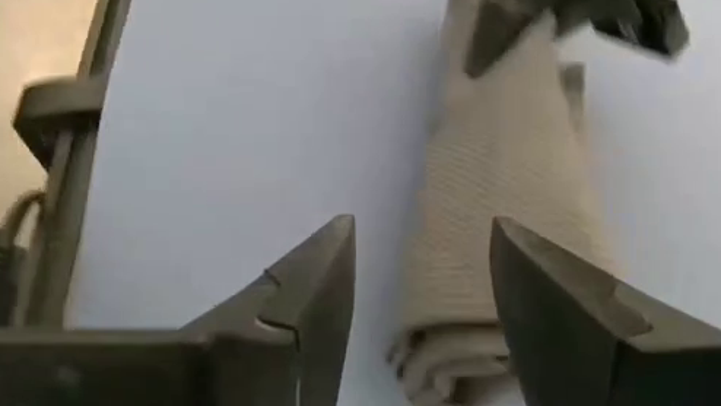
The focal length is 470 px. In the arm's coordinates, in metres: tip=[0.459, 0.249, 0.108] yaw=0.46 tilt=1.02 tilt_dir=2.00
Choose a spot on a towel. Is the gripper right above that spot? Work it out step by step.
Towel: at (507, 156)
Going straight down, the gripper lands at: (386, 360)
Error right in the picture ~ 0.044 m
Error up in the picture ~ 0.062 m
Picture right, in the arm's axes = (cos(yaw), sin(yaw)) = (cos(0.46), sin(0.46)) = (0.896, 0.444)
Picture up, in the arm's axes = (-sin(yaw), cos(yaw)) = (-0.444, 0.896)
Move = error right * picture right + error up * picture up = 0.044 * (0.896, 0.444) + 0.062 * (-0.444, 0.896) = (0.012, 0.075) m
Target = tip + move = (0.459, 0.249) + (0.012, 0.075) = (0.471, 0.324) m
Length of the move = sqrt(0.012**2 + 0.075**2) = 0.076 m
Lined up (within 0.02 m)? 0.076 >= 0.02, so no
